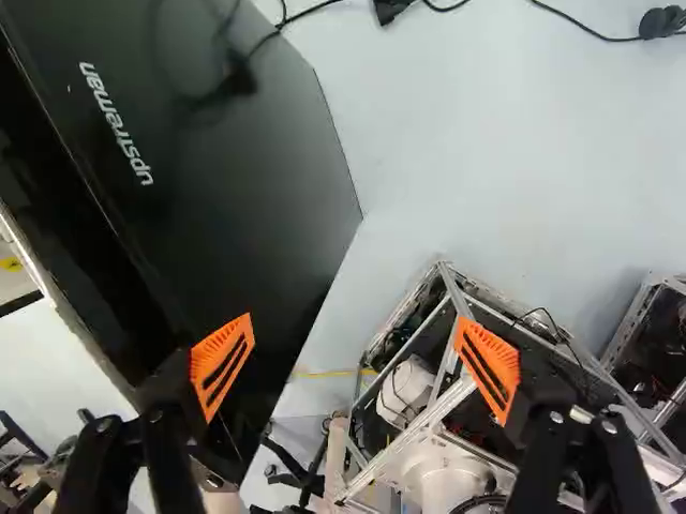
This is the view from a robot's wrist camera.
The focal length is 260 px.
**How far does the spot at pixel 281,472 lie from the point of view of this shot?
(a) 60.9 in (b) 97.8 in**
(a) 60.9 in

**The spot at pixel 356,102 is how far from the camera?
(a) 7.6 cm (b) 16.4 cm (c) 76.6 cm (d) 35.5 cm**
(c) 76.6 cm

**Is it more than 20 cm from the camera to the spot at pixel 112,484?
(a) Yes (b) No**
(b) No

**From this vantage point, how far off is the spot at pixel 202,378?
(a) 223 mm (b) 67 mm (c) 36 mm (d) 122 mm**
(d) 122 mm

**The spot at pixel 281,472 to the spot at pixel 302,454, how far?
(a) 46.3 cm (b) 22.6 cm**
(b) 22.6 cm

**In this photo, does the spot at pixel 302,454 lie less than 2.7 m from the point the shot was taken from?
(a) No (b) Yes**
(b) Yes

